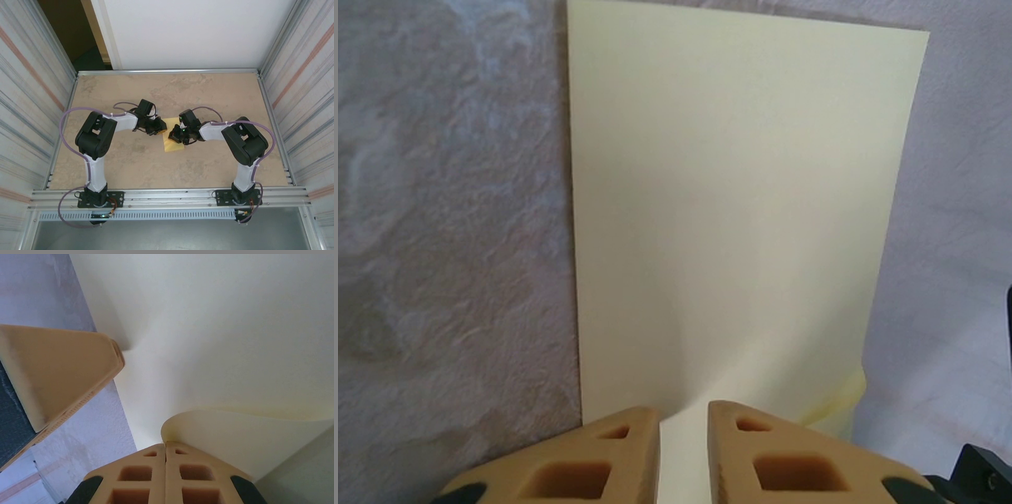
Query: How far away from the viewer does the sheet at <742, 223> sit?
(1) 132 mm
(2) 188 mm
(3) 65 mm
(4) 93 mm
Result: (4)
Query: Need depth of pixel <718, 27> from the camera.
(1) 28 mm
(2) 74 mm
(3) 46 mm
Result: (2)
Query: Pick the nearer of pixel <853, 381> and pixel <712, 48>.
(1) pixel <853, 381>
(2) pixel <712, 48>
Result: (2)
Query: Which is nearest the camera out of pixel <561, 193> and pixel <891, 175>?
(1) pixel <561, 193>
(2) pixel <891, 175>
Result: (1)
Query: What's the depth to pixel <853, 435>?
(1) 322 mm
(2) 599 mm
(3) 173 mm
Result: (3)
